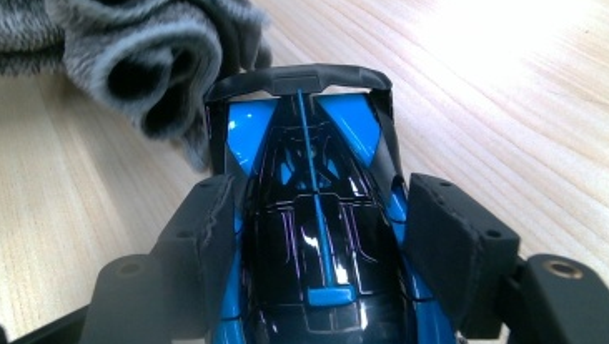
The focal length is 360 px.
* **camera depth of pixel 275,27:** 21.1 cm
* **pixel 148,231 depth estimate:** 13.4 cm
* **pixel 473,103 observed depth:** 17.2 cm
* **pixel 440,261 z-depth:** 7.7 cm
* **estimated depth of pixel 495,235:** 6.7 cm
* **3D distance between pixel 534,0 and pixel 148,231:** 24.8 cm
